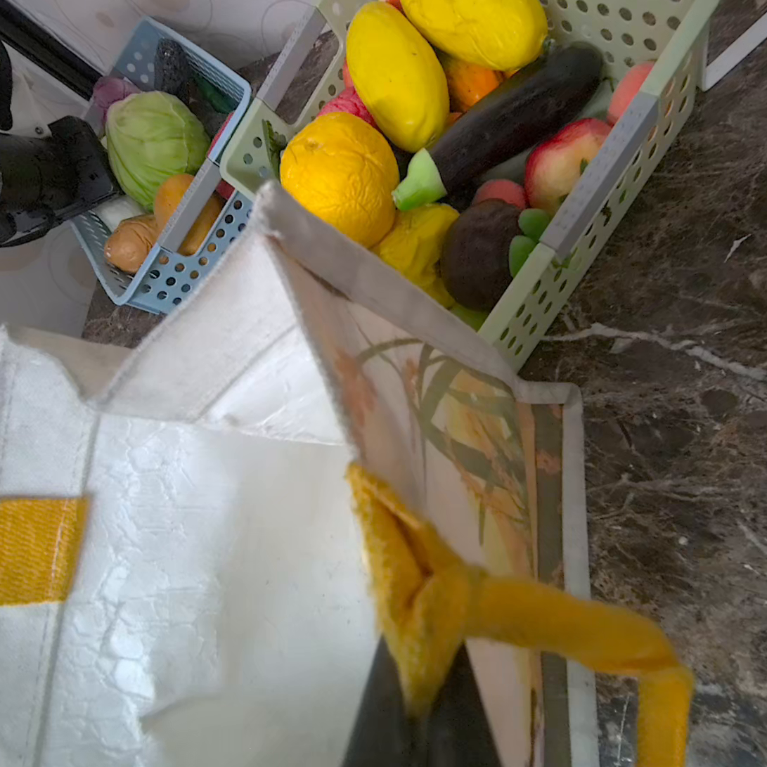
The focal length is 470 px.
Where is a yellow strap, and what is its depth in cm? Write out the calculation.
Location: (22, 533)
Edges: (21, 603), (22, 498)
Size in the image = √((22 − 21)² + (603 − 498)²) = 105 px
Real size ≈ 4.0 cm
Distance = focal length × real size / size in the image = 470 × 4.0 / 105 = 17.9 cm
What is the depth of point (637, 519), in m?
0.258
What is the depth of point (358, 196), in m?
0.254
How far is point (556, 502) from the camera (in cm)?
27.1
